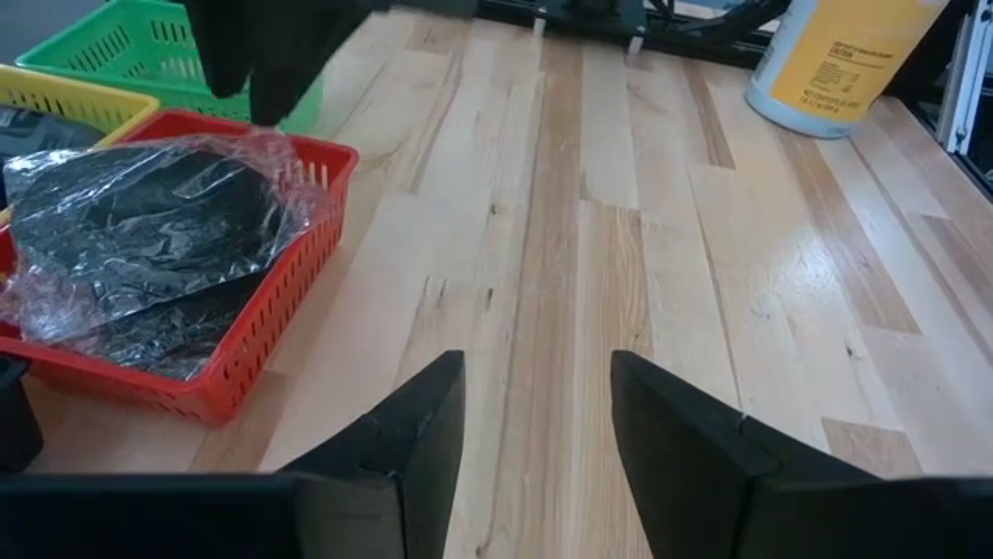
From the wrist camera view, how far is the green bin near 126,48 from the fingertips (millimeters)? Estimated at 418mm.
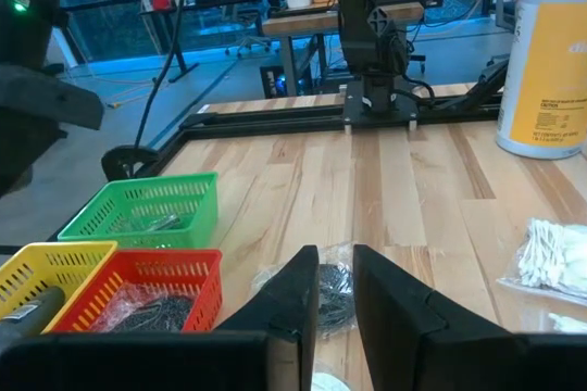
From the wrist camera view, how far is the disinfecting wipes canister near 570,30 from the fingertips (millimeters)? Estimated at 420mm.
